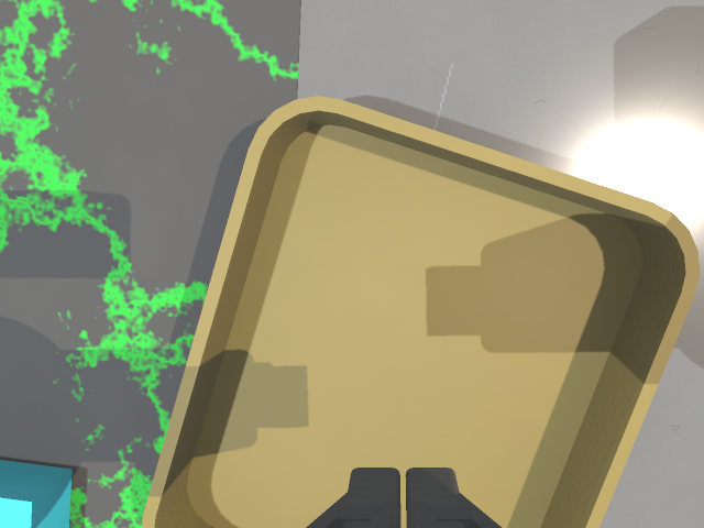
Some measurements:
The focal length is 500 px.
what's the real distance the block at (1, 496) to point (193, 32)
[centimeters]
I get 19.2 centimeters.
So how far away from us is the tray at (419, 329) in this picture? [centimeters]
Its depth is about 19.9 centimeters.
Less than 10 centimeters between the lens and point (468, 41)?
nope
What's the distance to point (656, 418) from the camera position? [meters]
It's 0.198 meters away.
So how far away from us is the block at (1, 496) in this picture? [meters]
Estimated at 0.200 meters.
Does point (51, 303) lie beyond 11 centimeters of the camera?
yep
